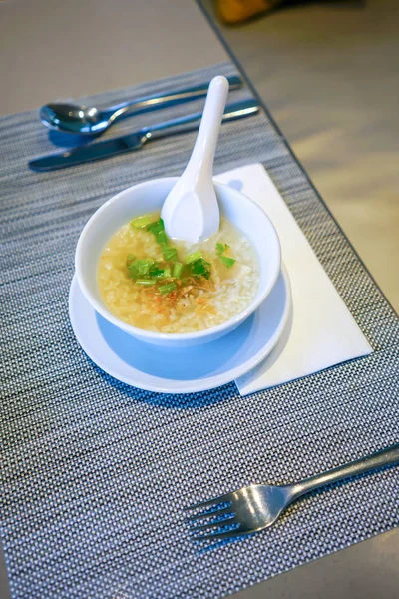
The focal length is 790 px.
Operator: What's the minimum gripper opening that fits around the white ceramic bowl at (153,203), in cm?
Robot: Close to 14 cm.
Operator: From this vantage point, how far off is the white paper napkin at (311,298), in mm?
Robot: Depth: 547 mm.
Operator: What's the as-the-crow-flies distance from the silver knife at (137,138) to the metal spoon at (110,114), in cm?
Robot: Just about 4 cm.
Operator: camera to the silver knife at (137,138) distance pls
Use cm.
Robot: It's roughly 67 cm from the lens.
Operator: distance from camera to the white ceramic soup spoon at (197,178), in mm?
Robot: Depth: 532 mm.
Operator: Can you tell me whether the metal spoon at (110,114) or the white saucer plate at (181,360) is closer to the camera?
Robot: It looks like the white saucer plate is nearer.
